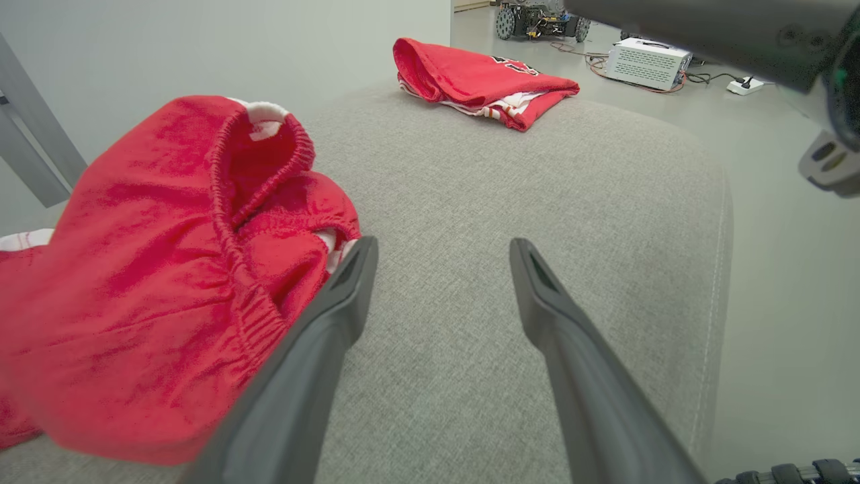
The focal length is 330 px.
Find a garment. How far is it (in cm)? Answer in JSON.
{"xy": [148, 268], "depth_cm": 13.4}
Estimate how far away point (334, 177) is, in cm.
26.7
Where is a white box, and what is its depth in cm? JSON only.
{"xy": [649, 62], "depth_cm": 154.4}
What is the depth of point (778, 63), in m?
0.092
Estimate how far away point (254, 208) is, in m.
0.163
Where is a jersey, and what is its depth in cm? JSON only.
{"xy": [480, 76], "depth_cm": 41.8}
